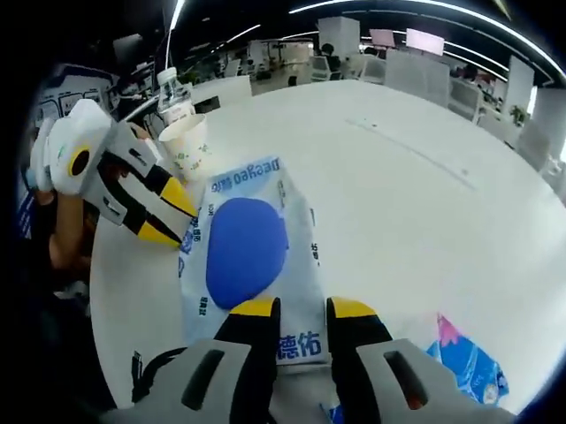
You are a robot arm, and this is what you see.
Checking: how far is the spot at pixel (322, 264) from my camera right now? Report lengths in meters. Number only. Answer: 0.16
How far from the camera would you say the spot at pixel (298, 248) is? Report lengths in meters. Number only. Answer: 0.15
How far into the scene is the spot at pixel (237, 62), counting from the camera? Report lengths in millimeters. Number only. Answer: 1850
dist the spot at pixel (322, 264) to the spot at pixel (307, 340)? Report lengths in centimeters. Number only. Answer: 7
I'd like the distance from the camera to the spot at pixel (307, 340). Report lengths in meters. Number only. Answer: 0.10
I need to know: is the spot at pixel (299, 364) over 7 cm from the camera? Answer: yep
